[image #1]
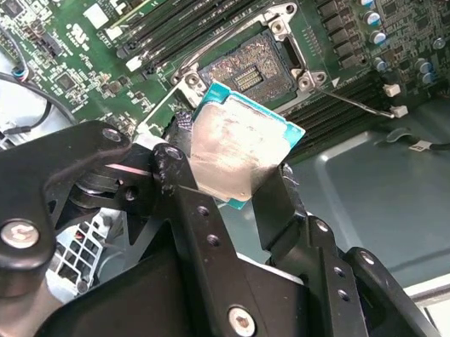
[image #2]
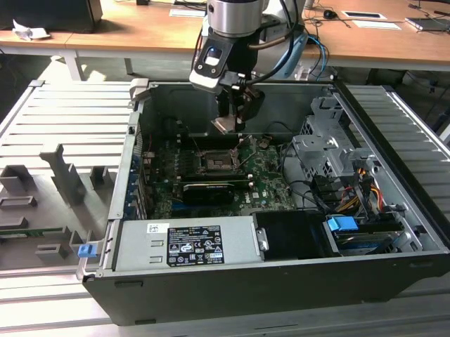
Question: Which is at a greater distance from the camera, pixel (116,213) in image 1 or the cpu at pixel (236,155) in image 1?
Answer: pixel (116,213) in image 1

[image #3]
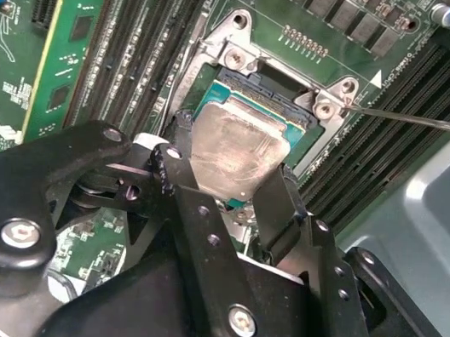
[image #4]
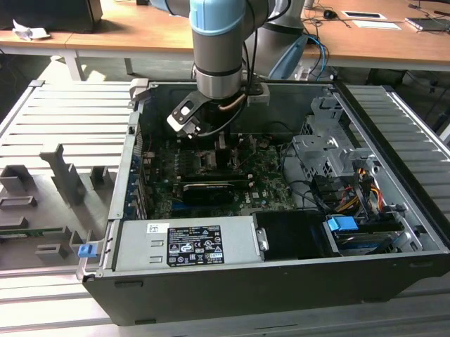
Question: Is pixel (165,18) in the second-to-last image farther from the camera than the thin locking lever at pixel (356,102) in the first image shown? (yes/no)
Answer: No.

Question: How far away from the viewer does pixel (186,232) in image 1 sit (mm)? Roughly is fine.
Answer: 78

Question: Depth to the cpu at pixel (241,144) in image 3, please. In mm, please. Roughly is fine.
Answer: 143

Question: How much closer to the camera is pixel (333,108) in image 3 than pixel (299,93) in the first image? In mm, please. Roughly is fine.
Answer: 115

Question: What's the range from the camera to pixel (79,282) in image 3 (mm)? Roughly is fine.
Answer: 220

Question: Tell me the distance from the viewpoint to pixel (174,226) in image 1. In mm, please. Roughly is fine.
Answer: 84

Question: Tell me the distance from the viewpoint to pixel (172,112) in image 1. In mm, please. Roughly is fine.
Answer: 274

